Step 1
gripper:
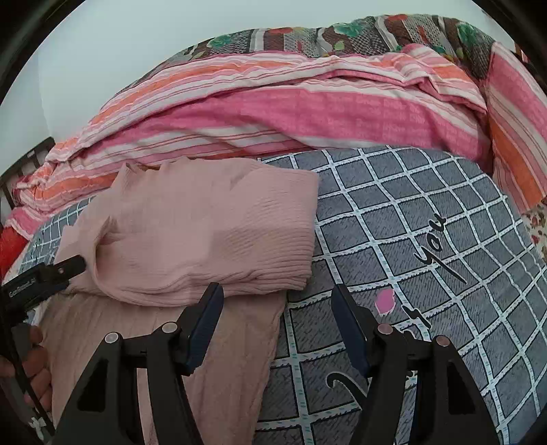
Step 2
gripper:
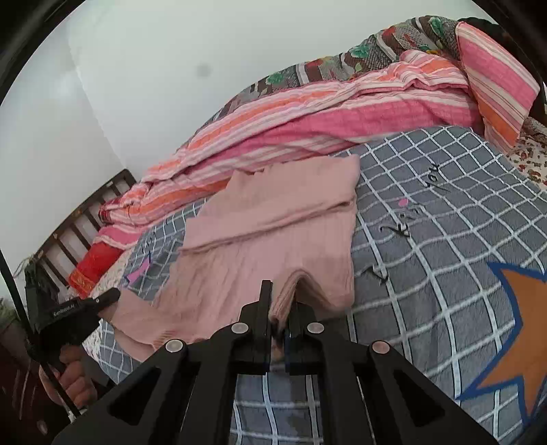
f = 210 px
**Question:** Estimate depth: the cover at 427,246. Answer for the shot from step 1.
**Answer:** Around 15.7 cm.

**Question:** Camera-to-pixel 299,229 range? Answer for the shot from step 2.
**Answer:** Close to 30.5 cm.

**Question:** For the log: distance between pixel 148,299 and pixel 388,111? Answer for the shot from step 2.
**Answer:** 62.8 cm or so.

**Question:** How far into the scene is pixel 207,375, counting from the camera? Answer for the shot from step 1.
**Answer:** 9.5 cm.

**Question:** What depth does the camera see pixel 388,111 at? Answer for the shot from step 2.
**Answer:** Roughly 34.9 cm.

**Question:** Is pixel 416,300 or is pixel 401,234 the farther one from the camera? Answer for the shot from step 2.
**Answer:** I think pixel 401,234.

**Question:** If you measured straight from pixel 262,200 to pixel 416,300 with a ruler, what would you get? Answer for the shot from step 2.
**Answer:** Somewhere around 34.3 cm.

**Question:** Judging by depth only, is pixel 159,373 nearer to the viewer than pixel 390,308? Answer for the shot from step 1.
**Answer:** Yes.

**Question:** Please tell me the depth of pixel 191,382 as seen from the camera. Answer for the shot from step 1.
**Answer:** About 9.1 cm.

